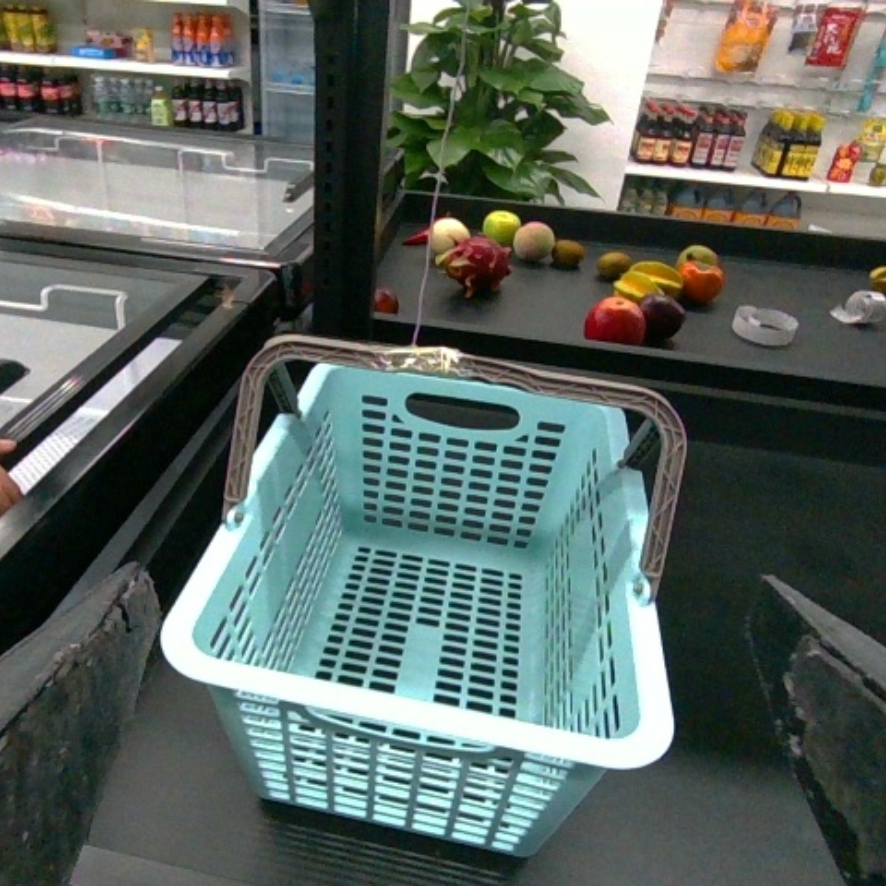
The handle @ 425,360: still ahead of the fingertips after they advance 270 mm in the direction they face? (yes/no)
yes
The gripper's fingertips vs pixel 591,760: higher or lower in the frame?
higher
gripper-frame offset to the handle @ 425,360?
right 23 mm, down 116 mm, forward 352 mm
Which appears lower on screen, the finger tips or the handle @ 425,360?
the finger tips
